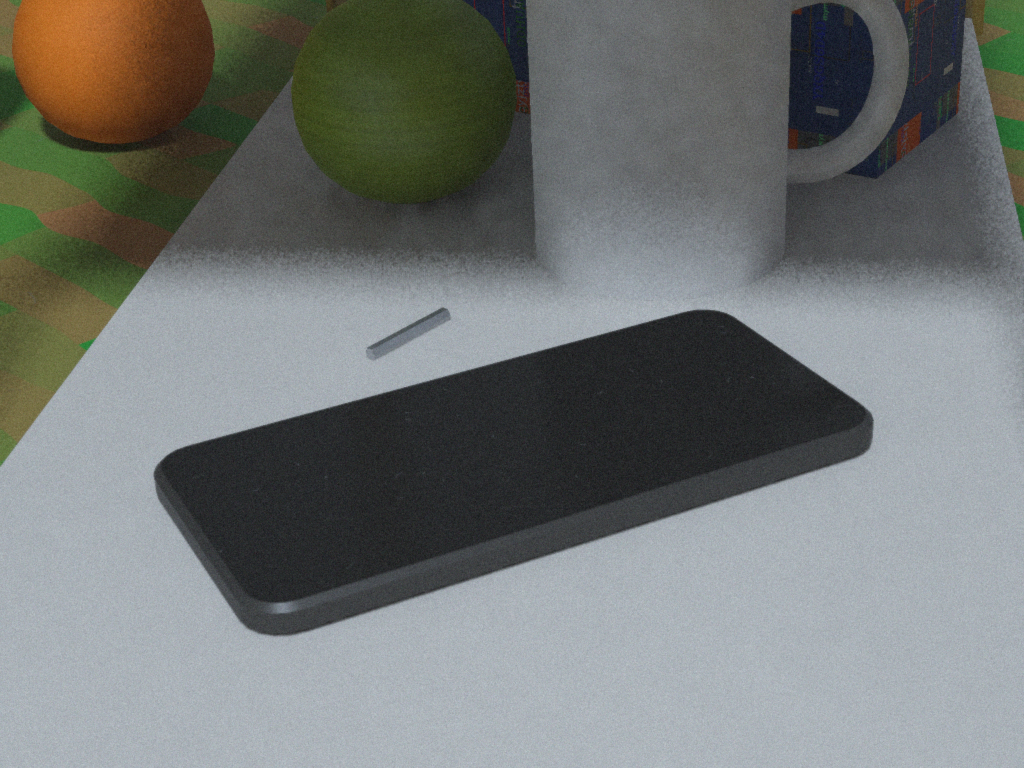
Tell me if the spot at pixel <287, 115> is beyond 150 centimeters from the camera. Reply YES or NO.

NO

So how far away from us is the spot at pixel <130, 93> in this picture? [cm] Reply in plain English.

Approximately 64.6 centimeters.

What's the z-distance of the phone near <498, 466> from the camera? [cm] Reply in plain English.

That's 43.5 centimeters.

From the camera's point of view, how much farther is the spot at pixel <689, 299> than the spot at pixel <311, 544>? [cm] Reply in plain English.

11.9 centimeters, approximately.

How far into the scene is the spot at pixel <96, 78>, counting from the camera? [cm] Reply in plain English.

About 64.2 centimeters.

So is the spot at pixel <509, 42> further from the camera than 100 centimeters, would you say? Reply YES or NO.

NO

Distance between the spot at pixel <130, 93> and the phone near <498, 466> please
[cm] Reply in plain English.

Somewhere around 27.4 centimeters.

Using depth, how far is the spot at pixel <287, 115> from the spot at pixel <509, 42>? [cm] Reply in plain English.

Looks like 8.5 centimeters.

